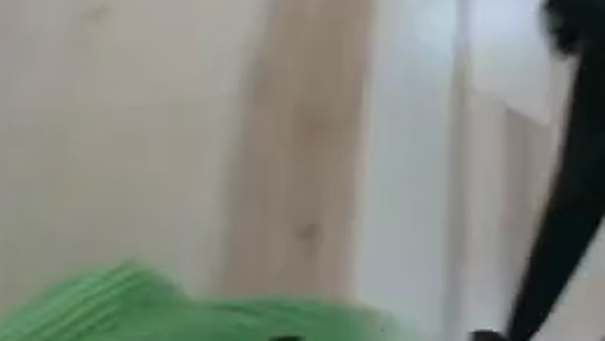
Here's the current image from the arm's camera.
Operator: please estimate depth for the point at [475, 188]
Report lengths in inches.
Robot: 9.9 inches
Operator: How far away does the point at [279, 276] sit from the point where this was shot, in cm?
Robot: 19.8 centimeters
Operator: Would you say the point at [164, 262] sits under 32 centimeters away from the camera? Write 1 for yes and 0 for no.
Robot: 1
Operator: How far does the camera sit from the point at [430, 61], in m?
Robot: 0.263 meters
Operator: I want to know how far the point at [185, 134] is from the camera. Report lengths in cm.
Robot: 19.9 centimeters
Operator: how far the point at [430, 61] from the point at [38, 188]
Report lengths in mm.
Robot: 144 millimeters
